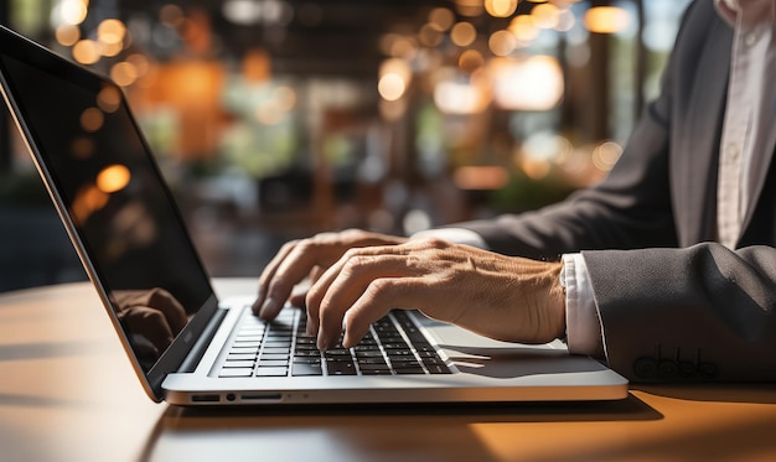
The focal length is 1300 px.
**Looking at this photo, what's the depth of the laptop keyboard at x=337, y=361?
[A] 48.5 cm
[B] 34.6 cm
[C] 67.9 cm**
C

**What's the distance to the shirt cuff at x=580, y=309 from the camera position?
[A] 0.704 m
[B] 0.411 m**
A

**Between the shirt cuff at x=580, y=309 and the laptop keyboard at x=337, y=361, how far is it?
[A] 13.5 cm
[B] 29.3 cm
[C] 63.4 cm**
A

